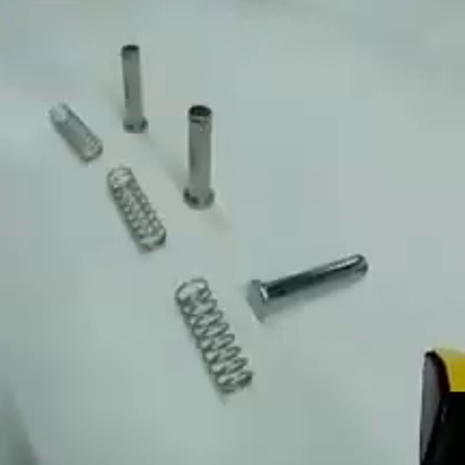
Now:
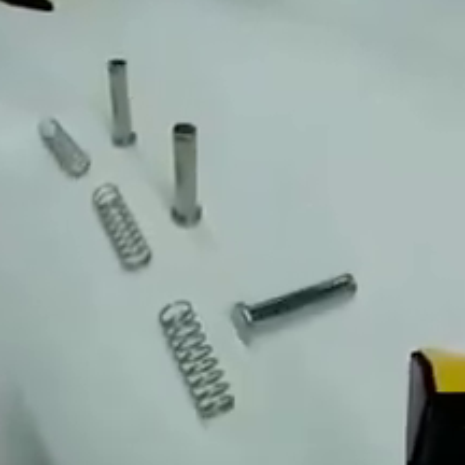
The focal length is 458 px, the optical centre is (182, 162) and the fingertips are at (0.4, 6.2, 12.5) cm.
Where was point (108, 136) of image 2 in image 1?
[120, 122]
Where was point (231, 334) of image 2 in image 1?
[246, 311]
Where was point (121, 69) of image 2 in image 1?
[134, 55]
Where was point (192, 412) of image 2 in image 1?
[211, 387]
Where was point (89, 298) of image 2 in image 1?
[103, 279]
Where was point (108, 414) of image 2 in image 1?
[125, 392]
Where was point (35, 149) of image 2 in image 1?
[47, 134]
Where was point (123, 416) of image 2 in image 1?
[140, 394]
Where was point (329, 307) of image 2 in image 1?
[341, 286]
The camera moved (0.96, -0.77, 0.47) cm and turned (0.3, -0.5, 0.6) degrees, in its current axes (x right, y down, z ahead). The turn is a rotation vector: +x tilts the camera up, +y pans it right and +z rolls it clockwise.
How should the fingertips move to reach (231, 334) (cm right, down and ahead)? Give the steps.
Same point in image 1: (246, 311)
Lens distortion: noticeable, but triangulation still works here
Corrected for the turn = (246, 311) rotated by (-0.3, 0.5, -0.6) degrees = (252, 313)
Parallax in x = 252 - 231 = 21 px
Pixels from centre = 252 - 182 = 70 px
Depth = (focal length * move right - pixels from centre * move ahead) / parallax = (458 * 0.96 - 70 * 0.47) / 21 = (439.68 - 32.9) / 21 = 406.78 / 21 = 19.4 cm
Right of the camera ≈ 2.2 cm
Down from the camera ≈ 7.7 cm
Offset = (right, down, depth) - fingertips = (2.2, 7.7, 19.4) - (0.4, 6.2, 12.5) = (1.8, 1.5, 6.9) cm
Between the fingers? no
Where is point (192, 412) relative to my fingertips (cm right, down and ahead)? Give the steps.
Same point in image 1: (211, 387)
Lens distortion: too large to triangulate
Depth ≈ 16.3 cm
Right of the camera ≈ 0.4 cm
Down from the camera ≈ 10.0 cm
Offset = (right, down, depth) - fingertips = (0.4, 10.0, 16.3) - (0.4, 6.2, 12.5) = (0.0, 3.8, 3.8) cm
Between the fingers? no
